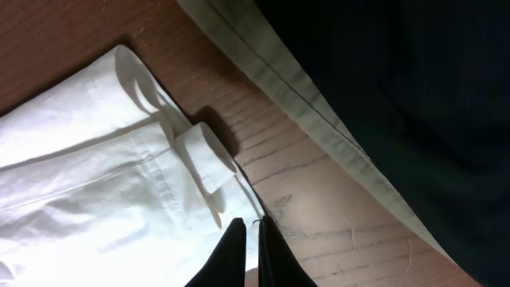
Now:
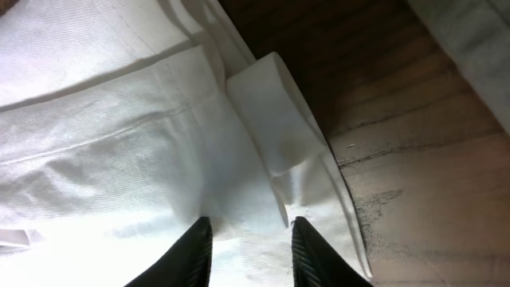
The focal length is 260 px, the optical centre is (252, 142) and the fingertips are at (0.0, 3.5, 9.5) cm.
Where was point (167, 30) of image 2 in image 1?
[136, 112]
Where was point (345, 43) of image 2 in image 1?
[240, 114]
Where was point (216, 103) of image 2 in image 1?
[169, 153]
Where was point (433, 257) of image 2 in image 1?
[318, 237]
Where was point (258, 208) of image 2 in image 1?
[201, 219]
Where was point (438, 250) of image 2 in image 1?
[320, 232]
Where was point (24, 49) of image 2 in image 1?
[37, 127]
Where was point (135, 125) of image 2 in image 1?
[118, 171]
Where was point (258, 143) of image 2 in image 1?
[196, 176]
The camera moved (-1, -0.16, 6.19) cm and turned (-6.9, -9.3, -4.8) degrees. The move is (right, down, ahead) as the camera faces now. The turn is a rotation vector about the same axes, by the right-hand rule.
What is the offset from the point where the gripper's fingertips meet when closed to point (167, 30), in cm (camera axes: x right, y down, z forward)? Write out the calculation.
Same point in image 1: (136, 112)
Lens distortion: small
Corrected for the turn = (136, 112) rotated by (6.9, 9.3, 4.8) degrees = (186, 75)
Parallax in y = 75 - 30 = 45 px
Pixels from centre = 75 - 142 = -67 px
Depth = (focal length * move down - pixels from centre * move ahead) / parallax = (260 * (-0.16) - (-67) * 6.19) / 45 = (-41.6 - (-414.73)) / 45 = 373.13 / 45 = 8.3 cm
Right of the camera = (x - centre x) * depth / focal length = (167 - 252) * 8.3 / 260 = -2.7 cm
Down from the camera = (y - centre y) * depth / focal length = (30 - 142) * 8.3 / 260 = -3.6 cm
From the fingertips = (right, down, depth) - fingertips = (-2.7, -3.6, 8.3) - (0.0, 3.5, 9.5) = (-2.7, -7.1, -1.2) cm
Between the fingers? no
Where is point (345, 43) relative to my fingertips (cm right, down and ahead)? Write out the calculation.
Same point in image 1: (240, 114)
Lens distortion: small
Corrected for the turn = (240, 114) rotated by (6.9, 9.3, 4.8) degrees = (286, 82)
Parallax in x = 286 - 345 = -59 px
Pixels from centre = 286 - 252 = 34 px
Depth = (focal length * move right - pixels from centre * move ahead) / parallax = (260 * (-1) - 34 * 6.19) / (-59) = (-260 - 210.46) / (-59) = -470.46 / (-59) = 8.0 cm
Right of the camera = (x - centre x) * depth / focal length = (345 - 252) * 8.0 / 260 = 2.9 cm
Down from the camera = (y - centre y) * depth / focal length = (43 - 142) * 8.0 / 260 = -3.0 cm
From the fingertips = (right, down, depth) - fingertips = (2.9, -3.0, 8.0) - (0.0, 3.5, 9.5) = (2.9, -6.5, -1.5) cm
Between the fingers? no
